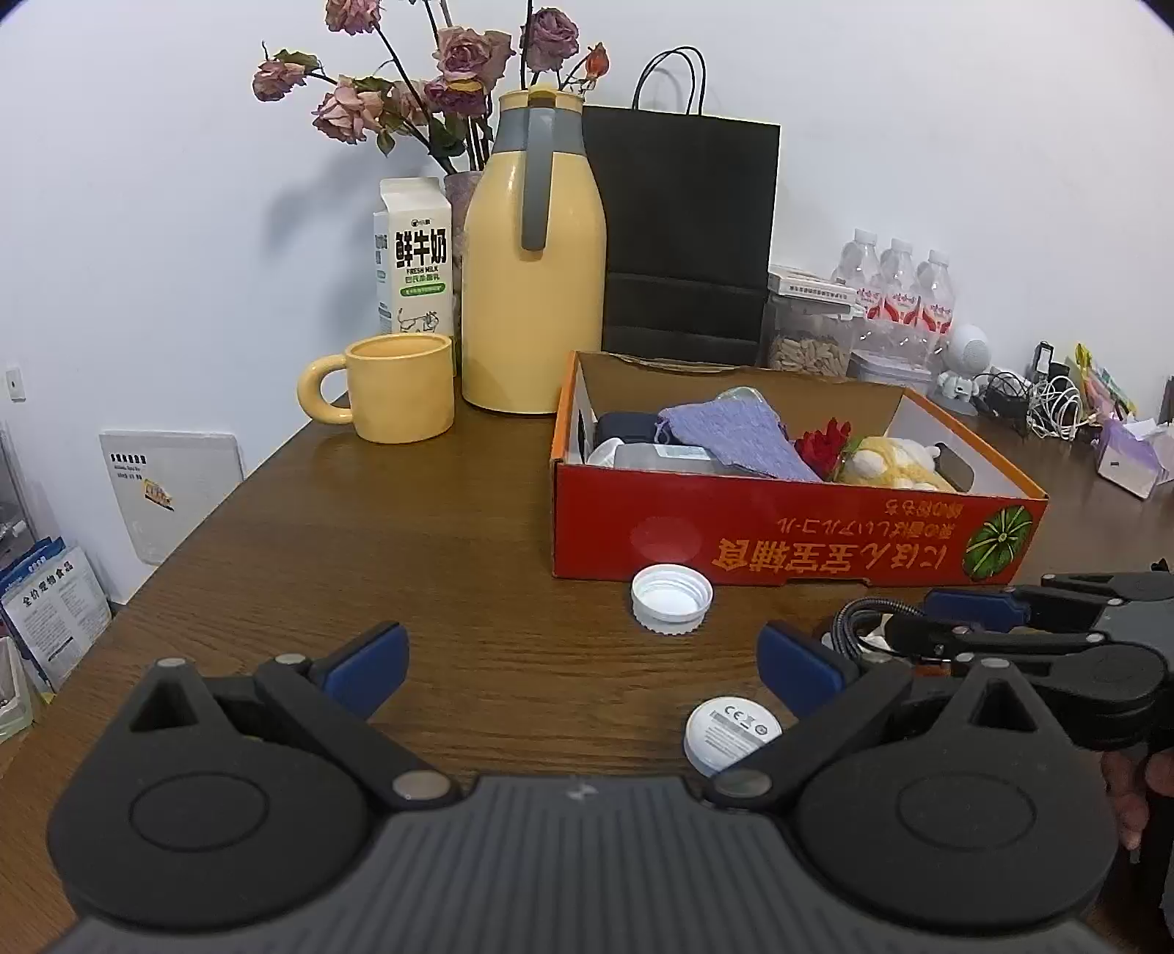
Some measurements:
The small white disc located at (731,732) needs to end up where the white bottle cap located at (672,596) is; how far left/right, up/down and forward/back should it go by the camera's axes? (Unit: inches)
=> Left 0.6 inches / up 1.8 inches / forward 2.6 inches.
Is the width of the white bottle cap located at (672,596) shorter than 0.9 inches?
=> No.
